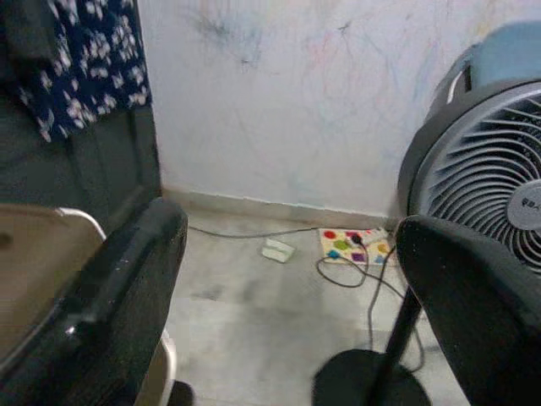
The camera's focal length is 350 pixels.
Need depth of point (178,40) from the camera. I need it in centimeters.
about 109.0 centimeters

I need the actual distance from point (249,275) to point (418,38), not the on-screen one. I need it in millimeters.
about 887 millimeters

